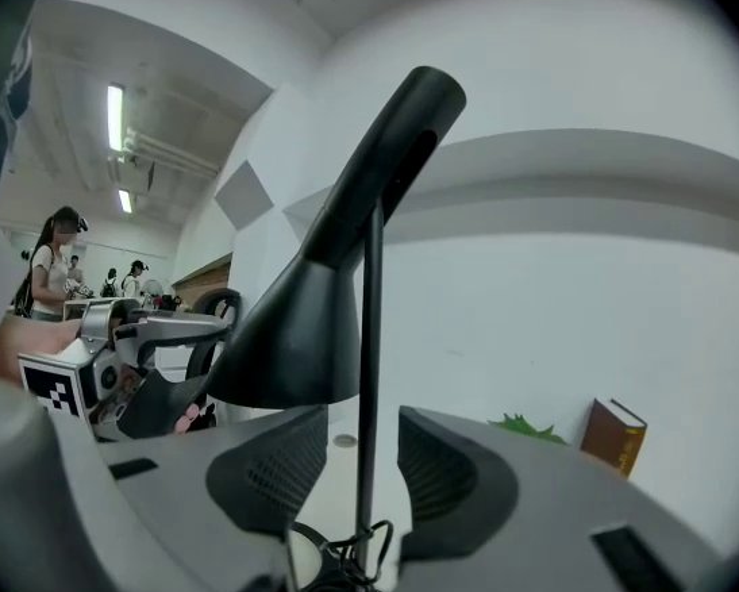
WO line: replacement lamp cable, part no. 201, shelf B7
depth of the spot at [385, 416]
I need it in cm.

50.1

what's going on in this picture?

A wide-angle gripper view shows a black lamp on a thin pole in front of a white wall, with a book to the right and people in the room at the left.

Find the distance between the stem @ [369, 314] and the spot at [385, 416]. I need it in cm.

50.2

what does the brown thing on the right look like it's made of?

It looks like a book, so paper pages with a brown cover.

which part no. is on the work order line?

The part number is 201.

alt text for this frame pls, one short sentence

A black desk lamp seen between two gripper fingers, against a white wall.

